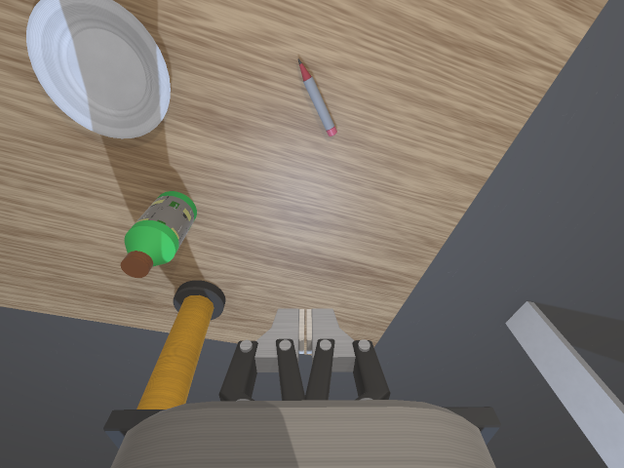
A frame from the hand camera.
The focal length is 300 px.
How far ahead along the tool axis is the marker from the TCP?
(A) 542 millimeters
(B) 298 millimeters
B
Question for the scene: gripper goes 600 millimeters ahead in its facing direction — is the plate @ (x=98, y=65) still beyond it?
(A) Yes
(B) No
B
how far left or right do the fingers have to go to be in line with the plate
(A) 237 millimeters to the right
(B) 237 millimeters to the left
B
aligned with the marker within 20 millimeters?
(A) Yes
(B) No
B
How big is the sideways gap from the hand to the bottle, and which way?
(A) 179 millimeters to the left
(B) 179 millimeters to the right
A
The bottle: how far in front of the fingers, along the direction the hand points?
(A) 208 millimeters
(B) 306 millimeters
A
